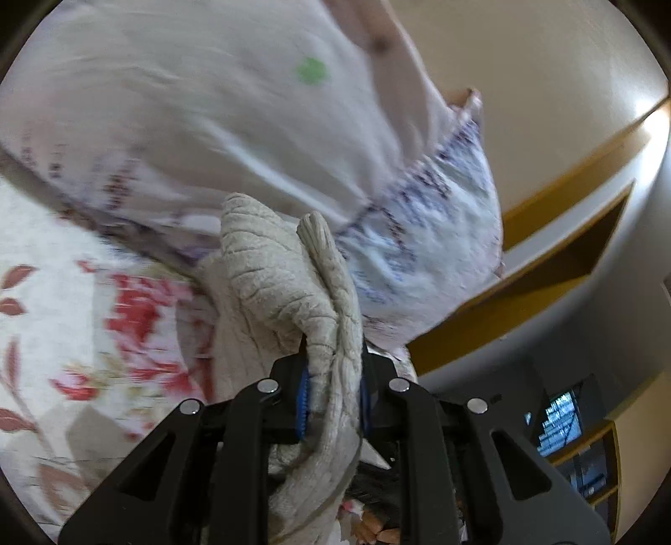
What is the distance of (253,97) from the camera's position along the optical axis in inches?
4.75

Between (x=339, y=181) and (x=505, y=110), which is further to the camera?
(x=505, y=110)

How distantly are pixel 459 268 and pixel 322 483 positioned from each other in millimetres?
451

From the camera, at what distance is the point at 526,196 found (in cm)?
45.8

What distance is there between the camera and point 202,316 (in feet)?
0.70

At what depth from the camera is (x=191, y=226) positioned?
0.586ft

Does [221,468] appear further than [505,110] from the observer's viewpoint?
No

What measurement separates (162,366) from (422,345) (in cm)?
186.1

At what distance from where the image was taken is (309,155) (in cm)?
18.0

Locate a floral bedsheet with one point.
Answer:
(63, 327)

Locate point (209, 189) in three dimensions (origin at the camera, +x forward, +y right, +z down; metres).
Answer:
(0.162, -0.088, -0.060)

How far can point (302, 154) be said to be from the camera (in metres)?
0.17

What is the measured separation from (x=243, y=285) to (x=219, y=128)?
97mm

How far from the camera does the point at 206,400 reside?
174 mm

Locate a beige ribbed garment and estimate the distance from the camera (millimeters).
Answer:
[285,268], 113 millimeters

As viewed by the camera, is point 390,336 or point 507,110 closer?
point 507,110

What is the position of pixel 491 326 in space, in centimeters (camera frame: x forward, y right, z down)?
(152.5, 109.6, 36.3)

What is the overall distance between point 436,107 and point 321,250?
20.3cm

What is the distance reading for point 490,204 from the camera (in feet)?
1.22
